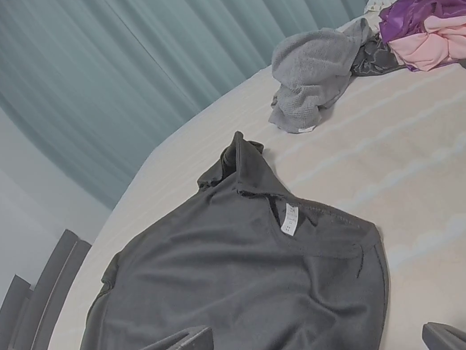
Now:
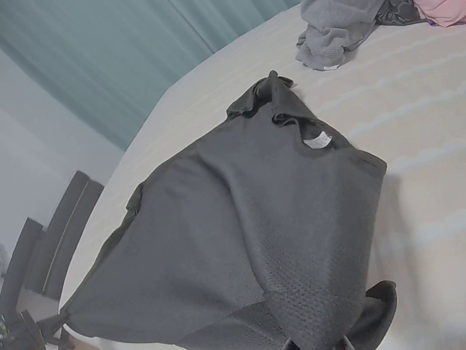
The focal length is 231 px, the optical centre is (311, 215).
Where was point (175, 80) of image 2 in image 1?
[160, 140]
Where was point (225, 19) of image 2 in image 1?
[206, 77]
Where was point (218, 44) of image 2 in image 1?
[200, 102]
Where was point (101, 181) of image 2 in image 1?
[89, 240]
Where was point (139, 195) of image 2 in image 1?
[114, 267]
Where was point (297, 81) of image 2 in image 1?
[269, 146]
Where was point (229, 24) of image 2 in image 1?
[211, 83]
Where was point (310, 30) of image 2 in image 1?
[282, 89]
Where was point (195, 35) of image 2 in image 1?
[178, 94]
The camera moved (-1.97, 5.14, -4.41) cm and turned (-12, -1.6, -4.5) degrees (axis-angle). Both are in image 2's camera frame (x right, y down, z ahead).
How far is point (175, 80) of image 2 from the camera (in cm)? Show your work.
In image 1: (160, 140)
Lens distortion: too large to triangulate
Depth ≈ 150.1 cm
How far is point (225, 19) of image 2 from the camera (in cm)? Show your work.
In image 1: (206, 77)
Lens distortion: too large to triangulate
Depth ≈ 117.0 cm
